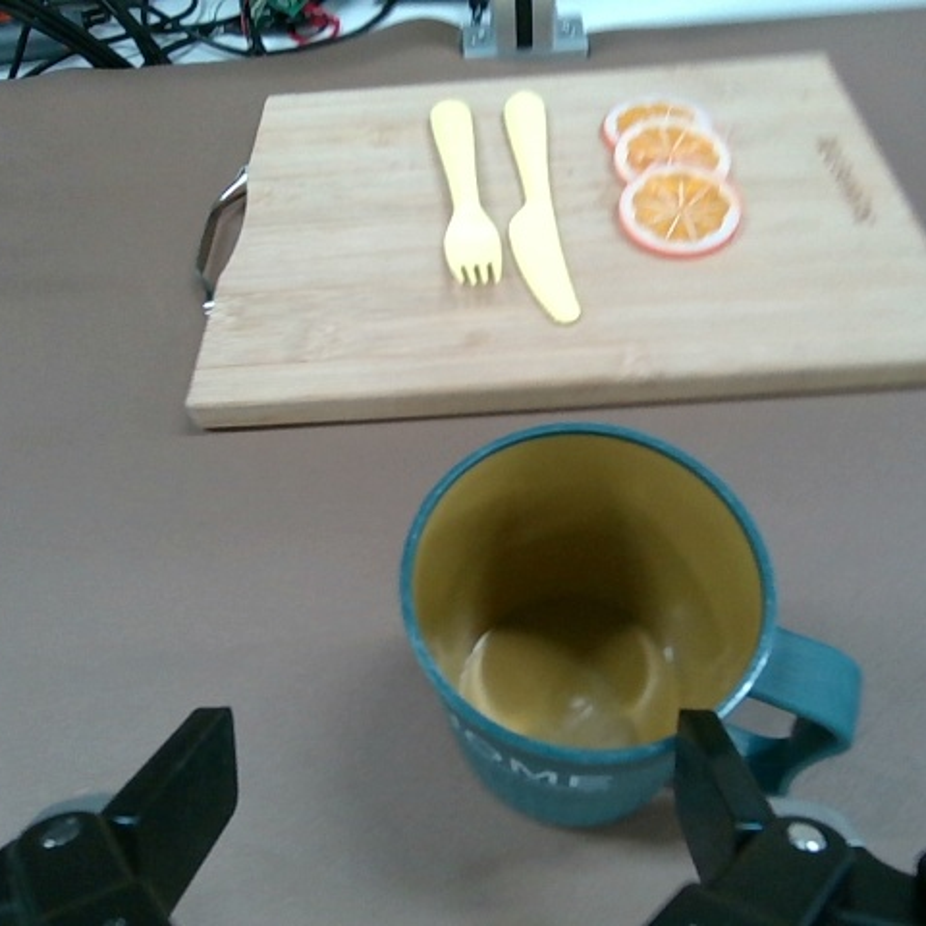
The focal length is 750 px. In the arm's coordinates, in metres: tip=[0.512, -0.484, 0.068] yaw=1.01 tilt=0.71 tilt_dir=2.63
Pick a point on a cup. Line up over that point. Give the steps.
Cup: pixel (587, 579)
Going straight down, the gripper lands at: (481, 822)
Gap right in the picture ≈ 0.036 m
Gap up in the picture ≈ 0.069 m
Picture right, in the arm's axes = (cos(yaw), sin(yaw)) = (cos(1.01), sin(1.01)) = (0.532, 0.847)
Picture up, in the arm's axes = (-sin(yaw), cos(yaw)) = (-0.847, 0.532)
Move = gap right * picture right + gap up * picture up = 0.036 * (0.532, 0.847) + 0.069 * (-0.847, 0.532) = (-0.039, 0.067) m
Target = tip + move = (0.512, -0.484) + (-0.039, 0.067) = (0.473, -0.417) m
Distance to move = sqrt((-0.039)^2 + 0.067^2) = 0.078 m
Lined up to begin with (within 0.02 m)? 0.078 >= 0.02, so no
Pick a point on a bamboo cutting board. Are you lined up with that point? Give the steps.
Bamboo cutting board: pixel (344, 319)
Going straight down, the gripper lands at: (481, 822)
Gap right in the picture ≈ -0.060 m
Gap up in the picture ≈ 0.201 m
Picture right, in the arm's axes = (cos(yaw), sin(yaw)) = (cos(1.01), sin(1.01)) = (0.532, 0.847)
Picture up, in the arm's axes = (-sin(yaw), cos(yaw)) = (-0.847, 0.532)
Move = gap right * picture right + gap up * picture up = -0.060 * (0.532, 0.847) + 0.201 * (-0.847, 0.532) = (-0.202, 0.056) m
Target = tip + move = (0.512, -0.484) + (-0.202, 0.056) = (0.310, -0.428) m
Distance to move = sqrt((-0.202)^2 + 0.056^2) = 0.210 m
Lined up (within 0.02 m)? 0.210 >= 0.02, so no
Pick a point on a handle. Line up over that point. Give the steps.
Handle: pixel (450, 114)
Going straight down, the gripper lands at: (481, 822)
Gap right in the picture ≈ -0.017 m
Gap up in the picture ≈ 0.346 m
Picture right, in the arm's axes = (cos(yaw), sin(yaw)) = (cos(1.01), sin(1.01)) = (0.532, 0.847)
Picture up, in the arm's axes = (-sin(yaw), cos(yaw)) = (-0.847, 0.532)
Move = gap right * picture right + gap up * picture up = -0.017 * (0.532, 0.847) + 0.346 * (-0.847, 0.532) = (-0.302, 0.170) m
Target = tip + move = (0.512, -0.484) + (-0.302, 0.170) = (0.210, -0.314) m
Distance to move = sqrt((-0.302)^2 + 0.170^2) = 0.347 m
Lined up to begin with (within 0.02 m)? 0.347 >= 0.02, so no
